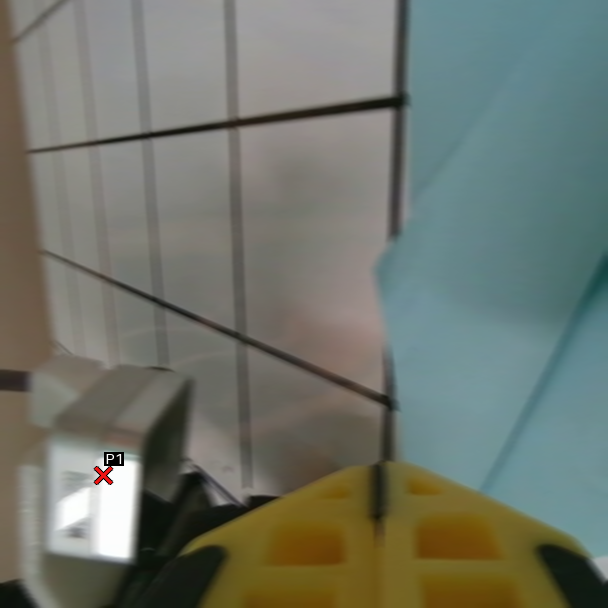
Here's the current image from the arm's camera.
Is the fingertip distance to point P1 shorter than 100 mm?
yes

